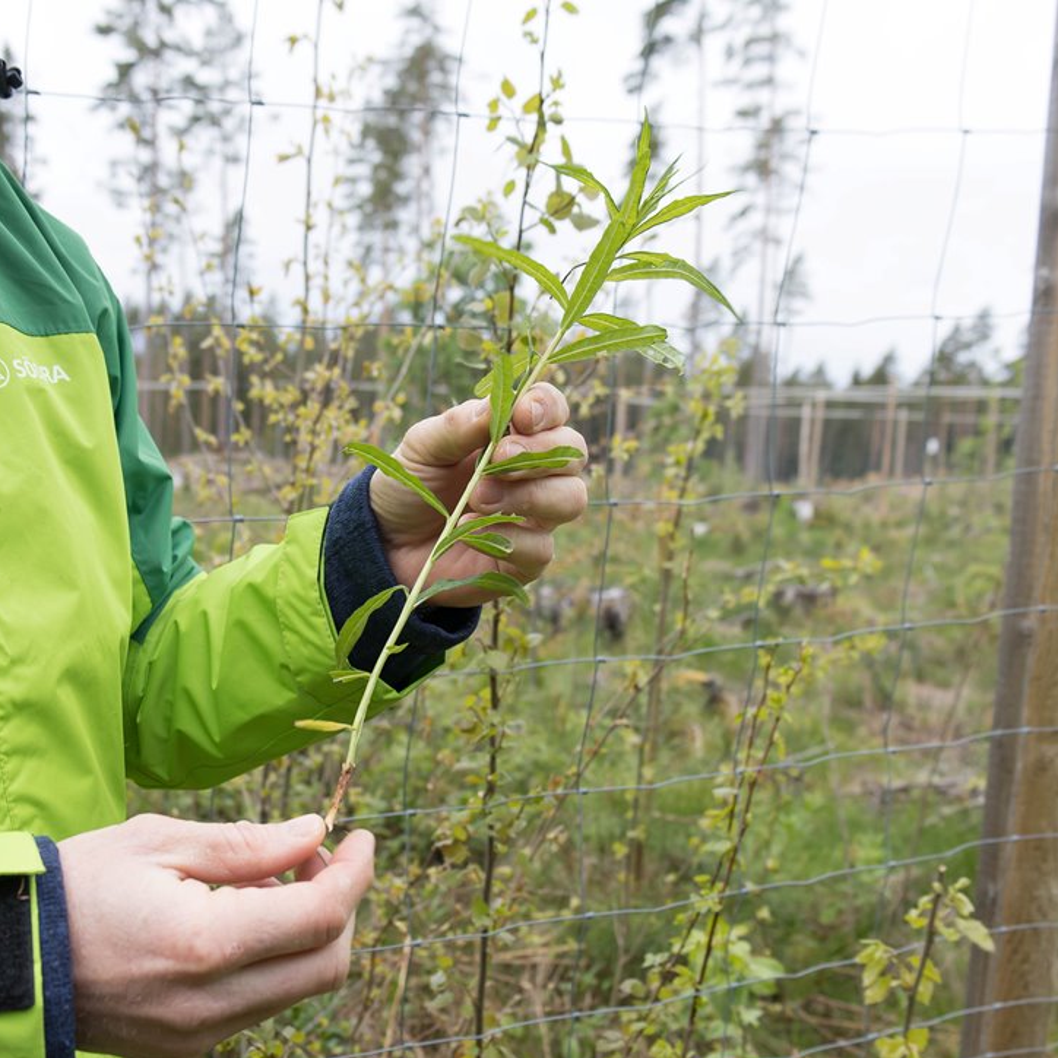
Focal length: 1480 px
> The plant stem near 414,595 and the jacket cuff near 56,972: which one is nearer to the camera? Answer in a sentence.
Checking the plant stem near 414,595 against the jacket cuff near 56,972, the one with less depth is the jacket cuff.
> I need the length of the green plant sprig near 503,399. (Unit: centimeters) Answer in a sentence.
The actual length of the green plant sprig near 503,399 is close to 31.9 centimeters.
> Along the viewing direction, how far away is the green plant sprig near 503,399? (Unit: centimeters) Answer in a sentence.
The distance between the lens and the green plant sprig near 503,399 is 64.4 centimeters.
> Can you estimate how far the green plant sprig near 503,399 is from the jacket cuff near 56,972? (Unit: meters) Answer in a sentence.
The actual distance between the jacket cuff near 56,972 and the green plant sprig near 503,399 is close to 0.302 meters.
